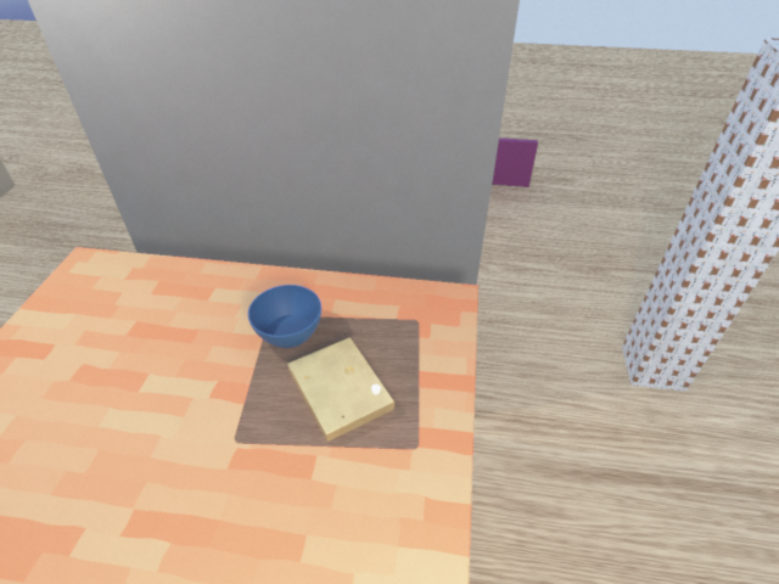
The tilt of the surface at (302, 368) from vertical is 90°.
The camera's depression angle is 44°.
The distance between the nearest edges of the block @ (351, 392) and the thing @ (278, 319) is 3cm.
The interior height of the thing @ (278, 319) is 6cm.
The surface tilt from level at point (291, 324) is 0°.
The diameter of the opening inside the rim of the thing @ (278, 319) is 13cm.
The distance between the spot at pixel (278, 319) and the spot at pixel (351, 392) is 25cm.
